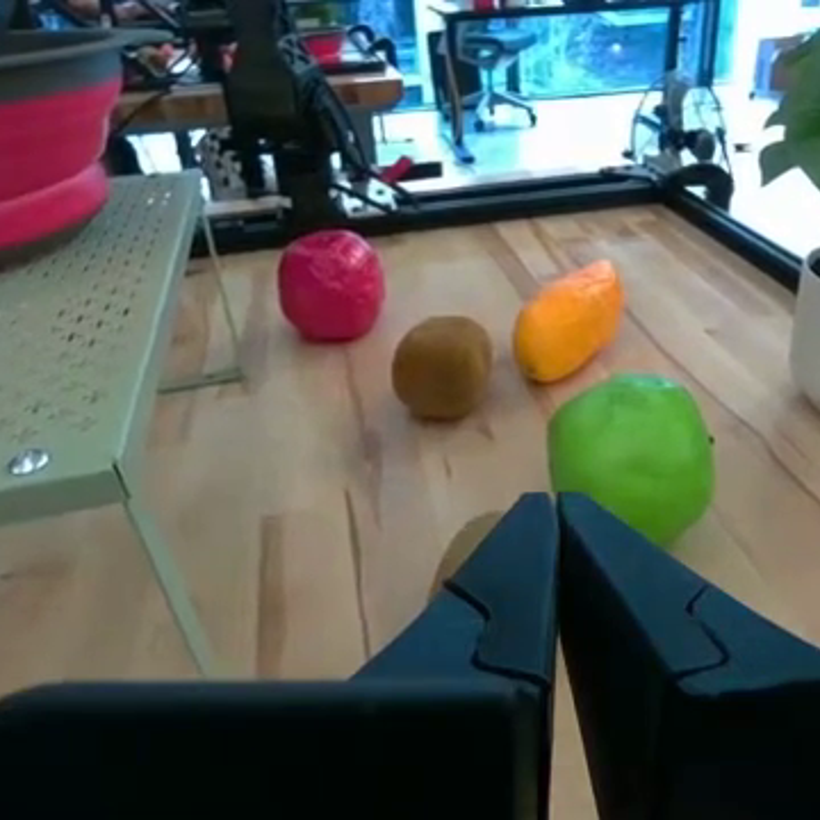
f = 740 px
1. If the box drawn around the green ball is expanded until it covers the kiwi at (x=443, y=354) too, which vertical edge of the box stays where it was, the left or right one? Answer in JSON.
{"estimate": "right"}
2. Starting at the green ball in the picture, which horizontal direction leads toward the kiwi, left or right? Answer in JSON.
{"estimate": "left"}
